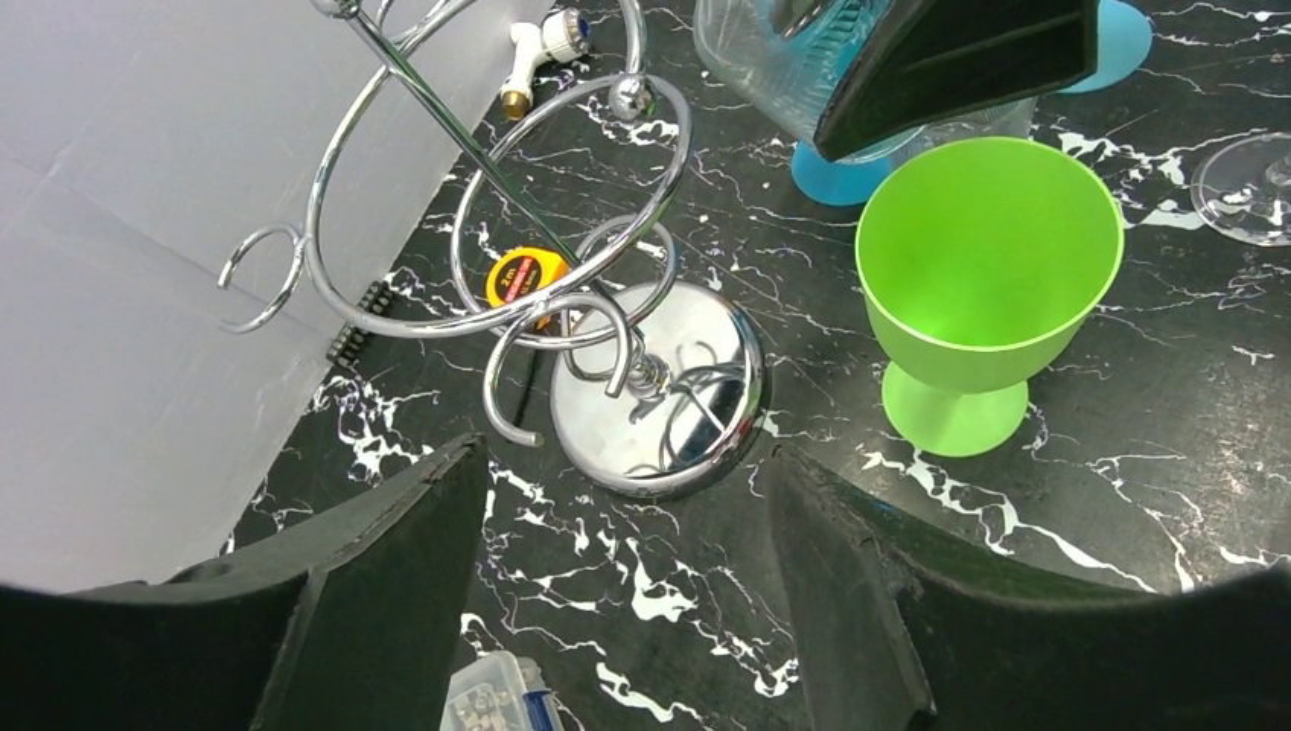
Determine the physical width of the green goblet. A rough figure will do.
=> Probably around 8 cm.
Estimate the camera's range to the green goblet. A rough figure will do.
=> It's 26 cm away.
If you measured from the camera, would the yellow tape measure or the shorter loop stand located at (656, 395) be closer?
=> I'd say the shorter loop stand.
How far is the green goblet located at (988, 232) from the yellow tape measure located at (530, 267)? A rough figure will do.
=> Around 31 cm, point to point.
